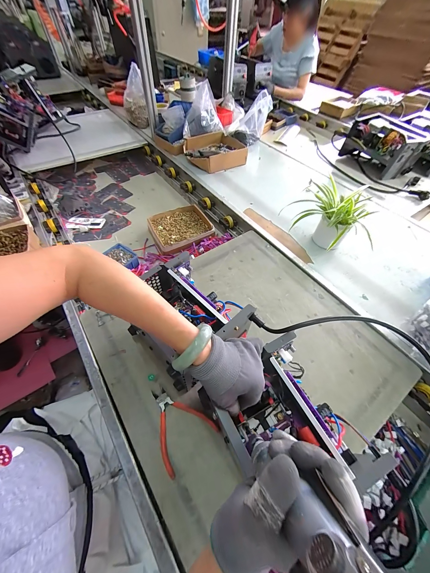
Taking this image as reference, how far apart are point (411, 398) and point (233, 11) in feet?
5.486

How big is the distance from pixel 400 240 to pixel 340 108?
125.5cm

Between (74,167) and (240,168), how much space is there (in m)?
0.816

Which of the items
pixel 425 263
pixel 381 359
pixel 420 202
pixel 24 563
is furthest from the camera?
pixel 420 202

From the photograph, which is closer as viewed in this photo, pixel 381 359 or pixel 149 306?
pixel 149 306

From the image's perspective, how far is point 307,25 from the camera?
148.0cm

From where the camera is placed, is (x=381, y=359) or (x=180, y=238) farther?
(x=180, y=238)

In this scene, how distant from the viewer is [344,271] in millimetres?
667

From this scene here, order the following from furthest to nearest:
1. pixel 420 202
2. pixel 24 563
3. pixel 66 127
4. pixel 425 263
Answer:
pixel 66 127 > pixel 420 202 > pixel 425 263 > pixel 24 563

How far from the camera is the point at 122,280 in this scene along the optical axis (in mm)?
265

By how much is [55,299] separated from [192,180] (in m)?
0.901

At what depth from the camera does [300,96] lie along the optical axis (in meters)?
1.623

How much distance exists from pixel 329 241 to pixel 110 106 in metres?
1.867

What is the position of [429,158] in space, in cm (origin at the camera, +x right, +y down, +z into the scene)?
(101.9, -60.5, 107.1)

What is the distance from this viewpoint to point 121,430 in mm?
405

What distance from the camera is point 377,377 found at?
487 mm

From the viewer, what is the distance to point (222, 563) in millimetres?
185

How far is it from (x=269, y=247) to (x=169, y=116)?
3.019ft

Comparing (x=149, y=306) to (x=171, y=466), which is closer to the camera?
(x=149, y=306)

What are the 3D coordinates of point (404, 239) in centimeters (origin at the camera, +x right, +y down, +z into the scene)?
(63.9, -15.7, 75.3)

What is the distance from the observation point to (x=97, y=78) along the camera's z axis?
1.897 m

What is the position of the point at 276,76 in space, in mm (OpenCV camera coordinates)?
(443, -1544, 1654)

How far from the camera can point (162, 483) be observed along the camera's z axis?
366 mm
